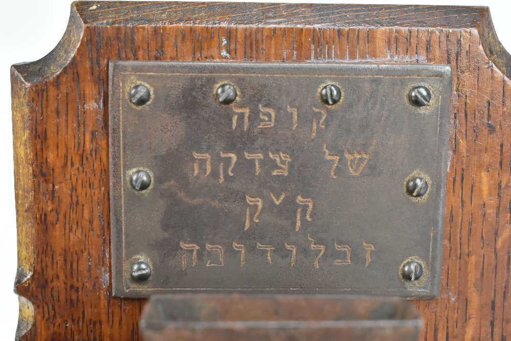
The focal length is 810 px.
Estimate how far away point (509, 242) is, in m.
0.313
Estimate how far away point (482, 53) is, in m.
0.305
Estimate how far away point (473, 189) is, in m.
0.310
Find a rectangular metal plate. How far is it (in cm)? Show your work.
Location: (278, 178)
Edge pixels: (112, 178), (444, 178)
Apparent size = 444 - 112 = 332 px
True size: about 12.5 cm
Depth = focal length * true size / apparent size = 810 * 12.5 / 332 = 30.5 cm
